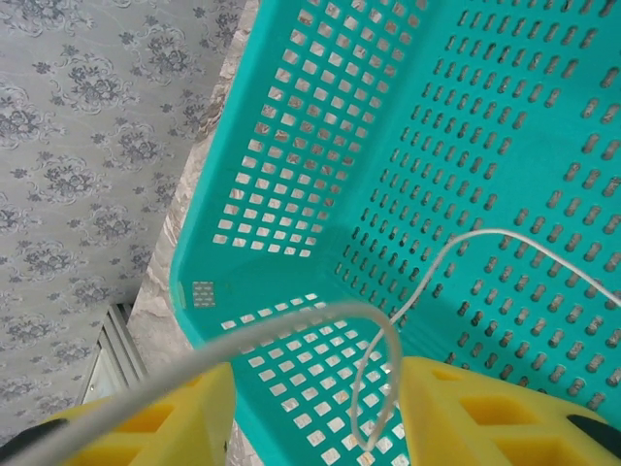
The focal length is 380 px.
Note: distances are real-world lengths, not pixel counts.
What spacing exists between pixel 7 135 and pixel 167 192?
18.9cm

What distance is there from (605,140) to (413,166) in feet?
0.330

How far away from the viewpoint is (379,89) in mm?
247

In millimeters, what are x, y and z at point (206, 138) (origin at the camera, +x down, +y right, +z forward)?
(-105, -117, 419)

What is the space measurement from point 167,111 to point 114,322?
322 mm

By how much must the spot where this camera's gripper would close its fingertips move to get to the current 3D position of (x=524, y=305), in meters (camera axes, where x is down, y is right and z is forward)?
(0.002, 0.111, 0.104)

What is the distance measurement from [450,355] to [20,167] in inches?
17.91

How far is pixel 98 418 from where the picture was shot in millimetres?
65

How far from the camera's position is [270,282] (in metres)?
0.267

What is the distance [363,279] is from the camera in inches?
10.49

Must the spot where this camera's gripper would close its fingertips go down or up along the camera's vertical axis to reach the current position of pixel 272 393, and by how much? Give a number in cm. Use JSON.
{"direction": "down", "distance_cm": 4.7}

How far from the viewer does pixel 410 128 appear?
0.248m

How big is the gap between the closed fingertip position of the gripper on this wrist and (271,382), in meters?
0.119

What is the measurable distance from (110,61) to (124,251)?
0.256 meters

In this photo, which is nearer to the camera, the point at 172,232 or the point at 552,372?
the point at 552,372

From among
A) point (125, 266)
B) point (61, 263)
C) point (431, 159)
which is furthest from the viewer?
point (125, 266)

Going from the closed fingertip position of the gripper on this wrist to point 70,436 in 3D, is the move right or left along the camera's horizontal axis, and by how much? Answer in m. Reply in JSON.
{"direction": "left", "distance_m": 0.040}

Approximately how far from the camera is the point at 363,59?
0.229 m

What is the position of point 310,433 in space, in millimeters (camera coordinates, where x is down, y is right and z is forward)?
(96, -1, 180)

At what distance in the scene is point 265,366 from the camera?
209 mm

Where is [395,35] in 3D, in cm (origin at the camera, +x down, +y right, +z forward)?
(-12.2, 5.1, 23.1)

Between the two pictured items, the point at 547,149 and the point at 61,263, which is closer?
the point at 547,149

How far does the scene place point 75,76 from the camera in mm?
388

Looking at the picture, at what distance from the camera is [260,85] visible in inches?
8.16

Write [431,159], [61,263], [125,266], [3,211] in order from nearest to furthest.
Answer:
1. [431,159]
2. [3,211]
3. [61,263]
4. [125,266]

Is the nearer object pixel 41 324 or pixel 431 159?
pixel 431 159

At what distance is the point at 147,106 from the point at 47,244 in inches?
8.27
